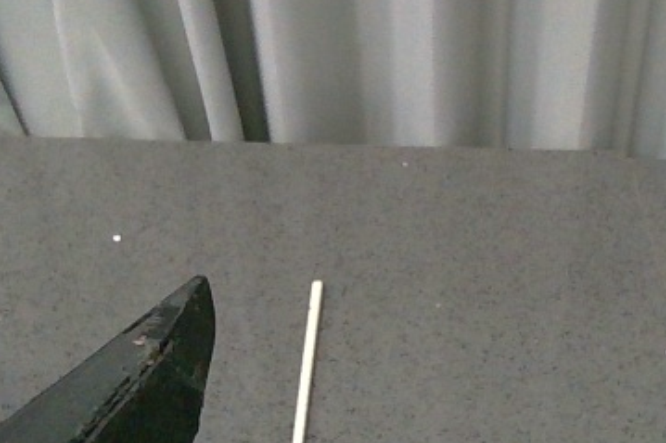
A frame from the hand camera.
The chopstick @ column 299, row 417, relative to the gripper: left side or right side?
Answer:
left
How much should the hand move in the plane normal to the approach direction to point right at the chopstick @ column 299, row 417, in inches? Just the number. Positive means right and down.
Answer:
(-4, 11)
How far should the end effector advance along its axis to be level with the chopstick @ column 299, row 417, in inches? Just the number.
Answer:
8
